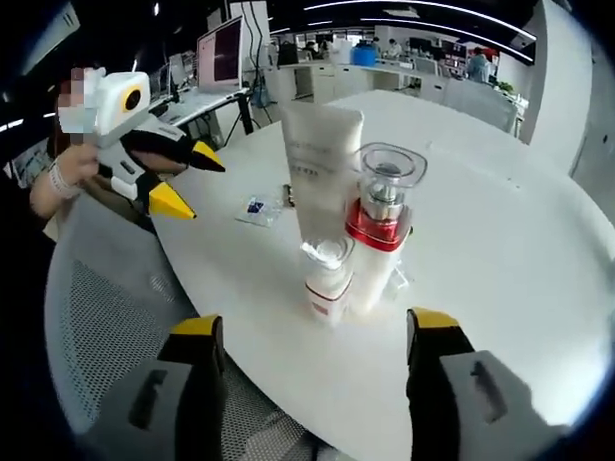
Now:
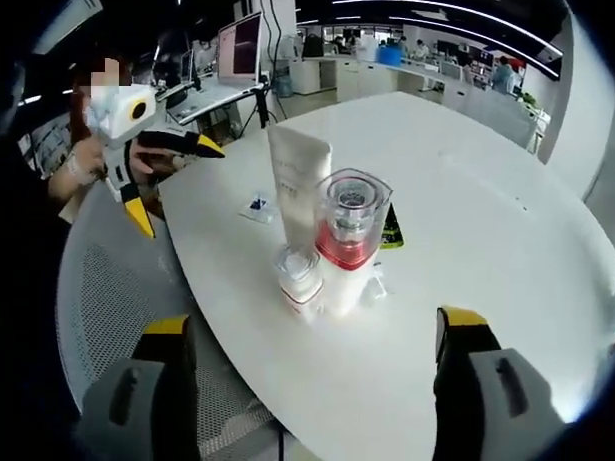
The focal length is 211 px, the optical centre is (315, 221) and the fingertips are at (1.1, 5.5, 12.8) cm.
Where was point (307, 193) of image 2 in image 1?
[331, 173]
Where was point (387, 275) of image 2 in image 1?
[405, 263]
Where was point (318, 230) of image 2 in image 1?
[347, 212]
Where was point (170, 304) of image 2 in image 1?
[170, 322]
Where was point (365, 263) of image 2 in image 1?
[402, 242]
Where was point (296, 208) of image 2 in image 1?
[317, 193]
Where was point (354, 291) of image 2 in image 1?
[384, 279]
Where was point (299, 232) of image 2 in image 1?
[321, 221]
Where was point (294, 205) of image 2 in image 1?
[315, 189]
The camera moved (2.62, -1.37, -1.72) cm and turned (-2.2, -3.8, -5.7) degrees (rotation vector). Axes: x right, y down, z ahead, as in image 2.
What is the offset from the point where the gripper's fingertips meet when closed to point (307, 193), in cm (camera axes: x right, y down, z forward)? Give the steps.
Match in image 1: (331, 173)
Lens distortion: small
Without the rotation = (331, 173) rotated by (2.2, 3.8, 5.7) degrees = (351, 167)
Shift in x = 351 − 307 = 44 px
Pixels from centre = 351 − 315 = 36 px
Depth = (focal length × move right − pixels from centre × move ahead) ÷ shift = (211 × 2.62 − 36 × (-1.72)) ÷ 44 = (552.82 − (-61.92)) ÷ 44 = 614.74 ÷ 44 = 14.0 cm
Right of the camera = (x − centre x) × depth ÷ focal length = (307 − 315) × 14.0 ÷ 211 = -0.5 cm
Down from the camera = (y − centre y) × depth ÷ focal length = (193 − 221) × 14.0 ÷ 211 = -1.9 cm
Offset = (right, down, depth) − fingertips = (-0.5, -1.9, 14.0) − (1.1, 5.5, 12.8) = (-1.6, -7.4, 1.2) cm
Is that point where the fingertips would close? no
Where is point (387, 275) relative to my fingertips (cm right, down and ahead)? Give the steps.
Match in image 1: (405, 263)
Lens distortion: small
Without the rotation = (405, 263) rotated by (2.2, 3.8, 5.7) degrees = (417, 265)
Shift in x = 417 − 387 = 30 px
Pixels from centre = 417 − 315 = 102 px
Depth = (focal length × move right − pixels from centre × move ahead) ÷ shift = (211 × 2.62 − 102 × (-1.72)) ÷ 30 = (552.82 − (-175.44)) ÷ 30 = 728.26 ÷ 30 = 24.3 cm
Right of the camera ≈ 8.9 cm
Down from the camera ≈ 6.7 cm
Offset = (right, down, depth) − fingertips = (8.9, 6.7, 24.3) − (1.1, 5.5, 12.8) = (7.8, 1.2, 11.5) cm
Is that point where the fingertips would close? no
